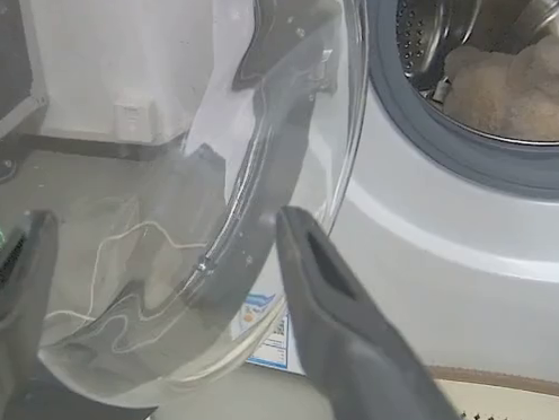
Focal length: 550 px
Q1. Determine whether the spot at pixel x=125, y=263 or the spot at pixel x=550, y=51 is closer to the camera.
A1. Pretty sure it's the spot at pixel x=125, y=263.

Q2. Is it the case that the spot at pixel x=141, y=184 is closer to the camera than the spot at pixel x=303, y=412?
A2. yes

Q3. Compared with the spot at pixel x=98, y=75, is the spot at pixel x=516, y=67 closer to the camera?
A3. no

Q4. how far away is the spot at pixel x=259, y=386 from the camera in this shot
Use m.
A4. About 0.751 m.

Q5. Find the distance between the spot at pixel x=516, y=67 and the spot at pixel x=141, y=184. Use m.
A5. Roughly 0.586 m in a straight line.

